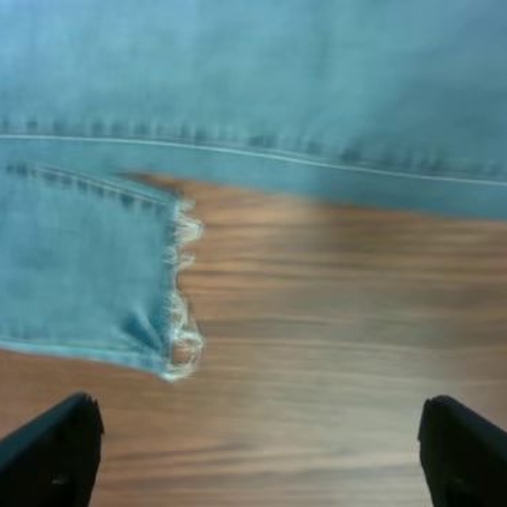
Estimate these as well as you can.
Prompt: How far off is the frayed hem at [178, 304] from the hand's fingertips?
Response: 0.221 m.

